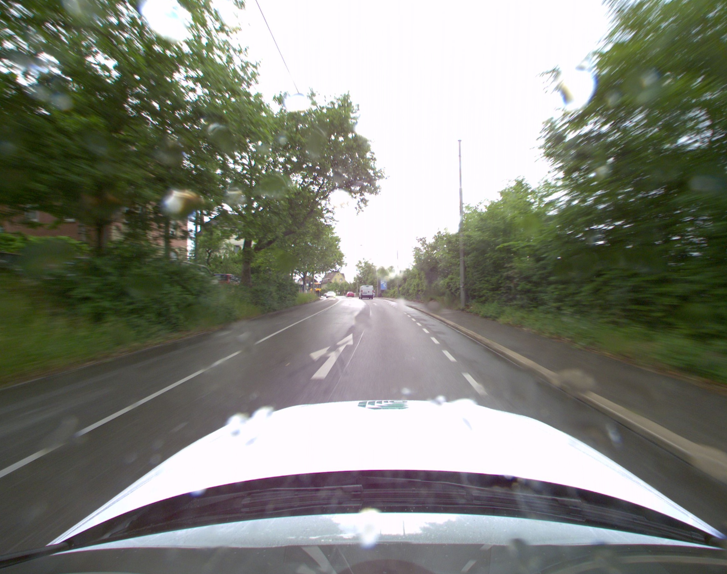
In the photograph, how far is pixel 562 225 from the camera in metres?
7.40

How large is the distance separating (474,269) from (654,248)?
10.7m

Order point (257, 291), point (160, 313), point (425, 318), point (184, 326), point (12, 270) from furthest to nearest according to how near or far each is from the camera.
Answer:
point (257, 291)
point (425, 318)
point (184, 326)
point (160, 313)
point (12, 270)

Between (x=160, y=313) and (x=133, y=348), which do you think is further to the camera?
(x=160, y=313)

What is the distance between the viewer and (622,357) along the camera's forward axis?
5394 millimetres

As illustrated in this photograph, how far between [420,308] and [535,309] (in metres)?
10.6

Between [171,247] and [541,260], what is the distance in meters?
13.9

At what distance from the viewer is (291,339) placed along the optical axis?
9.18 metres

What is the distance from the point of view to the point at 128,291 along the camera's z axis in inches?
368

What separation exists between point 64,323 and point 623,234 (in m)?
13.4

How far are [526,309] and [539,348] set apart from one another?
477 centimetres

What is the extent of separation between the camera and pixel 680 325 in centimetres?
451

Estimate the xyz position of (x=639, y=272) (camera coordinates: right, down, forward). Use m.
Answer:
(5.54, -0.29, 5.79)

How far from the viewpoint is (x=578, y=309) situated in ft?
25.6

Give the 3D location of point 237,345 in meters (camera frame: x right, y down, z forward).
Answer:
(-3.44, 1.59, 8.55)

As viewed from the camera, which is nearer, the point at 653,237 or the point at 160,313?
the point at 653,237

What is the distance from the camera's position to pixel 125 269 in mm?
9474

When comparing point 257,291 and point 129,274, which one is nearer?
point 129,274

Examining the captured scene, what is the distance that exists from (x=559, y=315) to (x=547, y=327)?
62 cm

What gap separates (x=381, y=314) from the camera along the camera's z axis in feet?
55.0

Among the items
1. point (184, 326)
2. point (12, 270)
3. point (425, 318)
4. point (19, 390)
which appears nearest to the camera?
point (19, 390)

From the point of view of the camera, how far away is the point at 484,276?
15.3 metres

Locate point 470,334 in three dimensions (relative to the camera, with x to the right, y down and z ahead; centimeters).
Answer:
(333, 146, 919)
